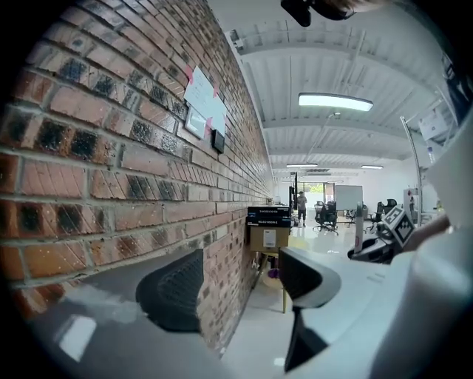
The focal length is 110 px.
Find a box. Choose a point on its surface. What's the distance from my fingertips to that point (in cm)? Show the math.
Where the fingertips would meet: at (247, 244), depth ≈ 11.0 cm
Box: at (264, 240), depth ≈ 86.7 cm
Forward = object depth - fingertip depth = 86.7 - 11.0 = 75.7 cm
Right of the fingertips ≈ 19.9 cm
Down from the fingertips ≈ 33.8 cm
Distance = sqrt(forward^2 + right^2 + down^2) = sqrt(75.7^2 + 19.9^2 + 33.8^2) = 85.3 cm
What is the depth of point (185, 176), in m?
0.316
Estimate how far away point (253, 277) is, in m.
1.209
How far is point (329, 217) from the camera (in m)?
3.197
